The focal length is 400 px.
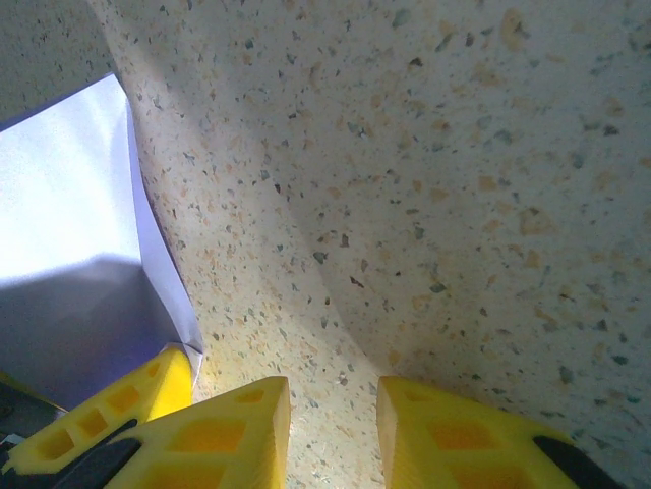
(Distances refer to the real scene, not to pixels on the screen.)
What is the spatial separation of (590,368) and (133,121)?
0.516 feet

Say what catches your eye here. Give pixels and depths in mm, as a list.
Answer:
- paper plane [71,204]: 149 mm

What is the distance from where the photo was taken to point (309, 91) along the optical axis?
8.8cm

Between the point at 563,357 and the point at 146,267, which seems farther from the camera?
the point at 146,267

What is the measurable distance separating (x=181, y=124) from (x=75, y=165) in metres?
0.050

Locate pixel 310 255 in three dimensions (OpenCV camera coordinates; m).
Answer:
(-0.004, 0.002, 0.103)

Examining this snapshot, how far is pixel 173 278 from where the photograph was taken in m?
0.160

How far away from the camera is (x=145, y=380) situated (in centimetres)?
15.0

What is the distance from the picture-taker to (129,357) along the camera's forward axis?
182 mm

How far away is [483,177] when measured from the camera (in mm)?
68

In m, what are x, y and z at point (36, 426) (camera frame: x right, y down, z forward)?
(-0.131, 0.080, 0.177)

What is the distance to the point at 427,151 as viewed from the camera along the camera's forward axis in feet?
0.242

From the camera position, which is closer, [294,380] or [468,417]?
[468,417]

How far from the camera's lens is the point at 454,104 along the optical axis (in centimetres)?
6.8

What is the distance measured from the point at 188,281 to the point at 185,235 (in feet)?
0.063

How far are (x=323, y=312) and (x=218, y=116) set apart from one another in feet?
0.205

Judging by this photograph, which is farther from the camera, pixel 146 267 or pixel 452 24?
pixel 146 267

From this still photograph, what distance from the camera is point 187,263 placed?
14.9cm
